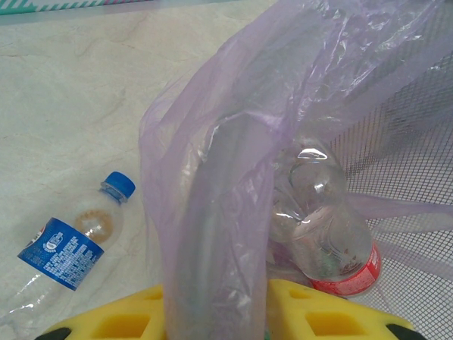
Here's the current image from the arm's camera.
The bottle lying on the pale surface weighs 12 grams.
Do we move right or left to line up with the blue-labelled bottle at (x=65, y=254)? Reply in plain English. The blue-labelled bottle at (x=65, y=254)? left.
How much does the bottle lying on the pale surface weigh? 12 grams
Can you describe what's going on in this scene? A clear plastic bottle lies on a pale surface to the left, while another bottle sits in or behind a thin purple plastic bag on the right. The bag seems to line a mesh container, and yellow gripper fingers show at the bottom edge.
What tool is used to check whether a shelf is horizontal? A spirit level
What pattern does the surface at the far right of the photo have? A fine mesh or grid
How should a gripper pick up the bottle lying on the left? Grip it gently around the body, because the thin plastic can crumple easily.
